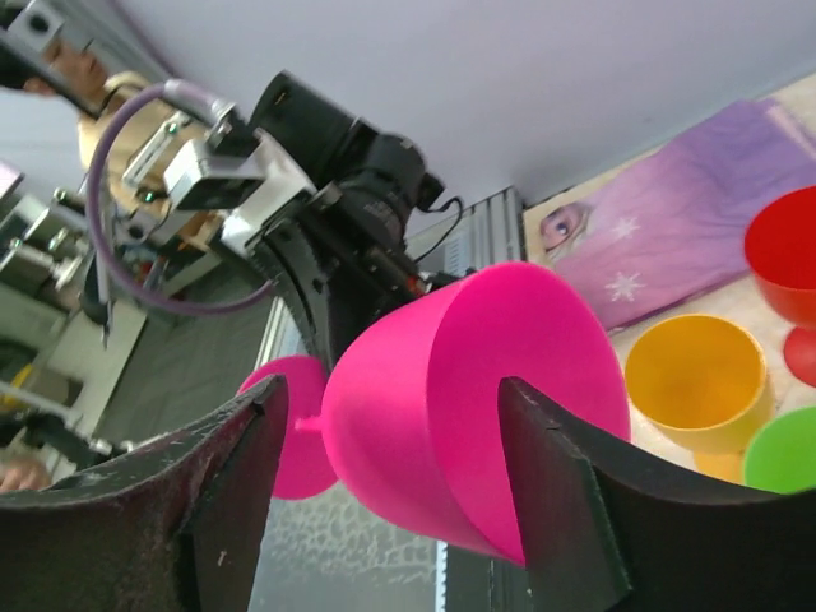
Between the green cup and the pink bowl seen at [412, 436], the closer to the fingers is the pink bowl.
